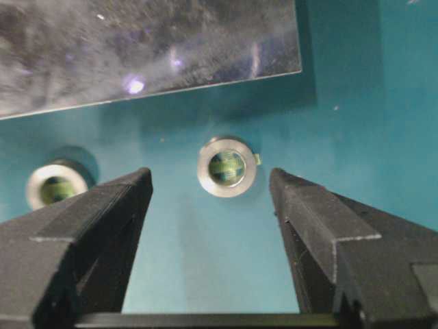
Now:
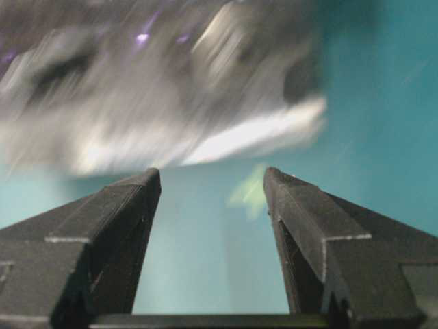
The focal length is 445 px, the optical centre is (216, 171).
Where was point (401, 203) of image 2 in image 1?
[414, 186]
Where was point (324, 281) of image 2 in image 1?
on the gripper
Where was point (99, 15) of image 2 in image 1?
out of view
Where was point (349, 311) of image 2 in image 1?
on the gripper
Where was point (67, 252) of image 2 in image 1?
on the gripper
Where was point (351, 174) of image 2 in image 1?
[346, 149]
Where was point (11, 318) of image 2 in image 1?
on the gripper
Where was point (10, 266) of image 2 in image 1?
on the gripper
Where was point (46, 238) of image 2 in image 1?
on the gripper
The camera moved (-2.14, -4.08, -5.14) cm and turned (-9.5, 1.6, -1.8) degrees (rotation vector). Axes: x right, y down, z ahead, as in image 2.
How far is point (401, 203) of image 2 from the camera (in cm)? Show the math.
Same point in image 1: (414, 186)
Lens distortion: small
With the camera's turn undone = (414, 186) rotated by (9.5, -1.6, 1.8) degrees = (401, 118)
Disparity in y = 118 - 203 = -85 px
Pixels from centre = 118 - 171 = -53 px
Depth = (focal length * move down - pixels from centre * move ahead) / disparity = (445 * (-4.08) - (-53) * (-5.14)) / (-85) = (-1815.6 - 272.42) / (-85) = -2088.02 / (-85) = 24.6 cm
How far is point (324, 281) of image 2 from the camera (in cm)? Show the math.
Same point in image 1: it moves with the camera, so can't triangulate
Depth: about 9.3 cm
